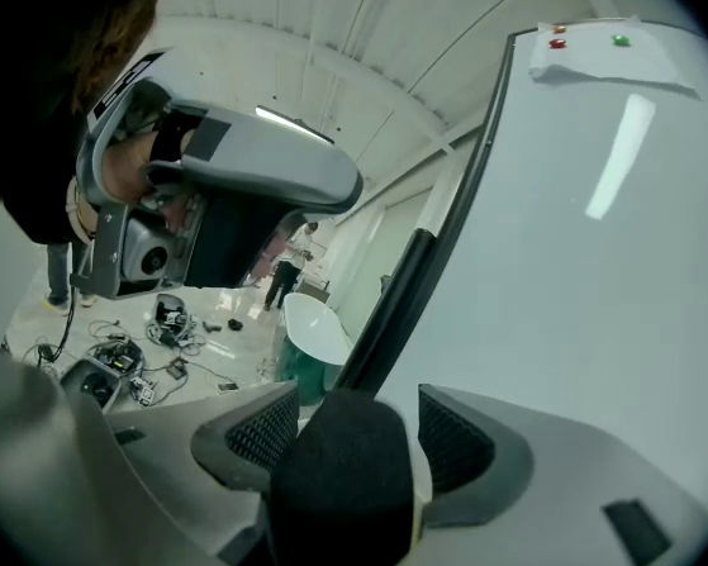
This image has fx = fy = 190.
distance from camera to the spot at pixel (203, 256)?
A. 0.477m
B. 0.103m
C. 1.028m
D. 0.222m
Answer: B
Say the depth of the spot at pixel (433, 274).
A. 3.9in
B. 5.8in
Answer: B
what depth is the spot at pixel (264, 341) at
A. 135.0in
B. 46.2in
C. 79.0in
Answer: C
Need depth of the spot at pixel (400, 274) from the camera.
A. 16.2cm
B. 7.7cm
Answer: A
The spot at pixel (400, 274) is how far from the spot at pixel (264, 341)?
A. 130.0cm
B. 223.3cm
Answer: B
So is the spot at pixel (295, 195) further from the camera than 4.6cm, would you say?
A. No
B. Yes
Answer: B
